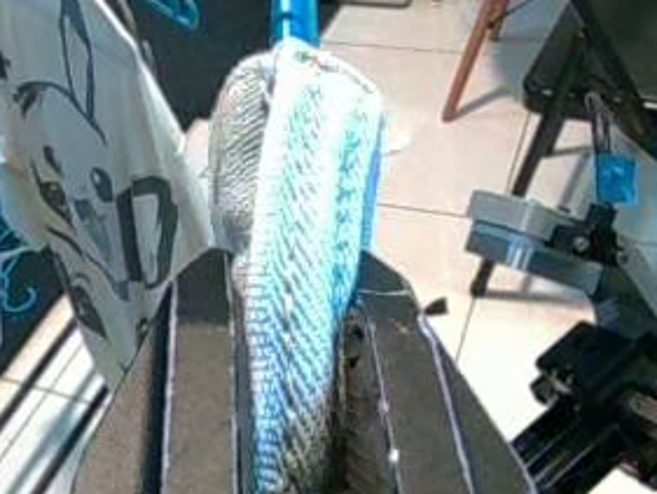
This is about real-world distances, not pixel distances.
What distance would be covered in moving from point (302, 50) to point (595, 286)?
0.989 ft

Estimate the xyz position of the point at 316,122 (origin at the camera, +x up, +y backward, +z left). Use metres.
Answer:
(0.013, -0.096, 0.001)

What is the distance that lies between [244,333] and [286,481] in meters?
0.013

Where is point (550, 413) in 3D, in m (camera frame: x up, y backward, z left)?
(-0.064, -0.394, -0.086)

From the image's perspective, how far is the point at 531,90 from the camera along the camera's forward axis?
52.15 inches

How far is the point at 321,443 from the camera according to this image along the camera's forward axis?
0.087 metres

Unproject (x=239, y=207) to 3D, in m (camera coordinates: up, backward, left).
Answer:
(0.004, -0.094, 0.009)

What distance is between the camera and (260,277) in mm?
89

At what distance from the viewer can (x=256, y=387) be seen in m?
0.085

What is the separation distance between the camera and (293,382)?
87 mm

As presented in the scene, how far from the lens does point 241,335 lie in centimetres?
8.5

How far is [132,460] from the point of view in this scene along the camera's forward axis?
0.075 m

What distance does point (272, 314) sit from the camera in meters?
0.088

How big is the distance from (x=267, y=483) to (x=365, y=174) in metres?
0.033

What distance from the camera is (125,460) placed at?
2.95 inches
